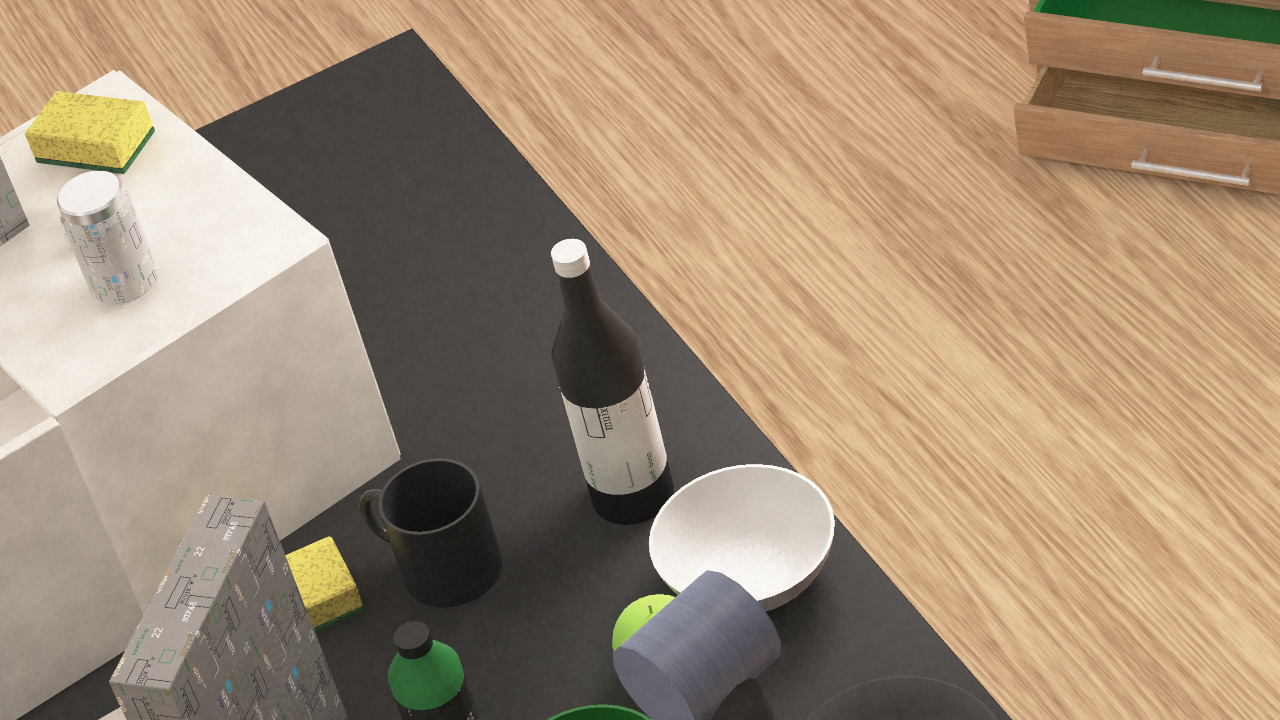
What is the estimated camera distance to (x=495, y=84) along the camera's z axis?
4.62 metres

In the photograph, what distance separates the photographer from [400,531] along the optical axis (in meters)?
2.67

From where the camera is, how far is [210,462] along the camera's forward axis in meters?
2.73

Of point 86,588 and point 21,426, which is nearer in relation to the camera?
point 86,588

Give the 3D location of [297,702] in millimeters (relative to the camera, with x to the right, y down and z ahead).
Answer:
(-284, 284, 2552)

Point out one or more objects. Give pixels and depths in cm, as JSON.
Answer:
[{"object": "bottle", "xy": [607, 398], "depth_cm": 265.6}, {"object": "mug", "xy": [437, 531], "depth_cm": 266.6}]

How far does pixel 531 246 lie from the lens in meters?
3.06

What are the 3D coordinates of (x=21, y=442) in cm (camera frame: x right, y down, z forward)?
(-51.9, 6.9, 257.8)

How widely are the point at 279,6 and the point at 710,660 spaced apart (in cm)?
288.0

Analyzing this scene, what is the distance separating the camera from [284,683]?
99.43 inches

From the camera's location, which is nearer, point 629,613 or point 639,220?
point 629,613

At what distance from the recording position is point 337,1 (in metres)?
4.84

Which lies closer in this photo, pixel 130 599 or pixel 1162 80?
pixel 130 599

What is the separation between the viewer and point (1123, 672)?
3.60 m

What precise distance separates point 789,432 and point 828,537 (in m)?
1.33

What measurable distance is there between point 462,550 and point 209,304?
30.7 centimetres

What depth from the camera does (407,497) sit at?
2746 millimetres

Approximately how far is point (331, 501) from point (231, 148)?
567 millimetres
